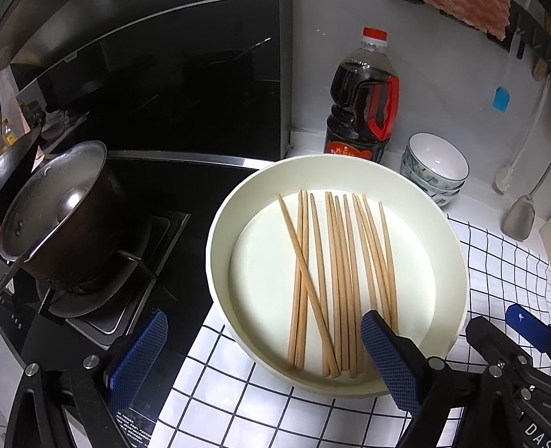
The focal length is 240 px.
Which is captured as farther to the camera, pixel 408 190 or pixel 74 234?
pixel 408 190

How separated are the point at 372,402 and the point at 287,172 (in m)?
0.298

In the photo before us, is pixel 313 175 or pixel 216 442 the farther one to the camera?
pixel 313 175

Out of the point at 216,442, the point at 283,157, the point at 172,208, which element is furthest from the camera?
the point at 283,157

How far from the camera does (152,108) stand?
0.379 metres

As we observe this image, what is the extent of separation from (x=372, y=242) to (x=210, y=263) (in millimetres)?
201

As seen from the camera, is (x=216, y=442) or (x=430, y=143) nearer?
(x=216, y=442)

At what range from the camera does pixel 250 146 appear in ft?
1.325

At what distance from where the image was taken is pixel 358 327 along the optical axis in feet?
0.752

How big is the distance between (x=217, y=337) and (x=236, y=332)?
0.241 ft

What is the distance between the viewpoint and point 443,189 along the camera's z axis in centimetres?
30.7

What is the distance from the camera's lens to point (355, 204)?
0.331 meters

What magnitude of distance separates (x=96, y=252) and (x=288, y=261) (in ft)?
0.735

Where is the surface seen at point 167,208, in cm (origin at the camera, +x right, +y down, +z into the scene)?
(-17.6, -2.8, 36.9)

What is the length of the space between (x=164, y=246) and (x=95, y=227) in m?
0.120

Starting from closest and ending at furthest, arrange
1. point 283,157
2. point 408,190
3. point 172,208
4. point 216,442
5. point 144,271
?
point 216,442 → point 144,271 → point 408,190 → point 172,208 → point 283,157

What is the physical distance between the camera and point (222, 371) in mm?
210

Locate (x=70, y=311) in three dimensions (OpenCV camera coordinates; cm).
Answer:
(-25.4, 10.4, 20.6)

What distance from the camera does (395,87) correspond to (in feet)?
0.826

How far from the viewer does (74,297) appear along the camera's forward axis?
0.229 metres

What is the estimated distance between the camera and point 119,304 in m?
0.254

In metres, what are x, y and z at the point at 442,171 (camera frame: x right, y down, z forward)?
(0.274, -0.091, 0.324)

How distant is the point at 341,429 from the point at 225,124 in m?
0.456
